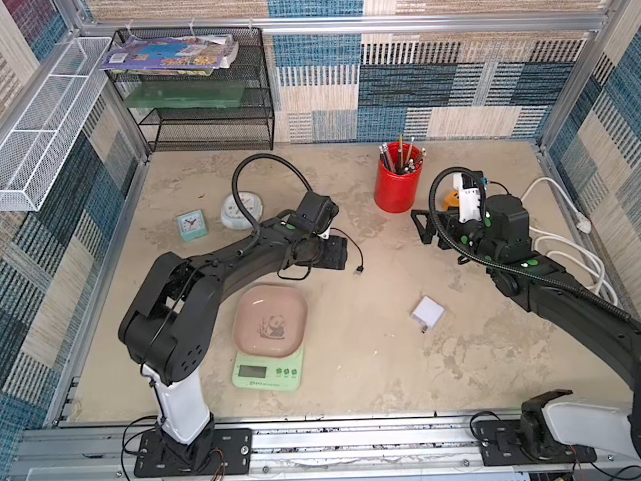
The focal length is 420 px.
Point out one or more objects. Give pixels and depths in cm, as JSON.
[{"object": "pencils in red cup", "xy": [400, 162], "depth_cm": 103.6}, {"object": "green electronic kitchen scale", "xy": [287, 370], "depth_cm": 81.8}, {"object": "green folder on shelf", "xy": [146, 94], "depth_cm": 101.3}, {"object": "black wire mesh shelf", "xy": [232, 105], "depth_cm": 96.2}, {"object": "colourful magazine on shelf", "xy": [173, 52], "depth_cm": 84.3}, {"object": "red pencil cup", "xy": [395, 196], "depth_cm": 103.7}]
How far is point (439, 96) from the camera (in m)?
1.157
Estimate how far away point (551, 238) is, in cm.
101.8
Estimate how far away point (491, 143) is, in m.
1.256
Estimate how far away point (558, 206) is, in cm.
110.7
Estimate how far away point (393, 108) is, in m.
1.184
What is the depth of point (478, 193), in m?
0.745
